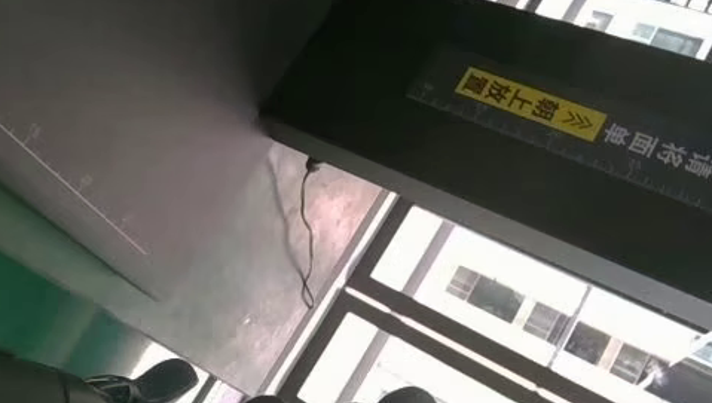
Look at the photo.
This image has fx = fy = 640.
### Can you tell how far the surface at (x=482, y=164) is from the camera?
approximately 16.0 inches

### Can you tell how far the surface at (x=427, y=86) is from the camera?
approximately 17.0 inches

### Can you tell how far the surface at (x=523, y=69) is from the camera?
approximately 16.8 inches

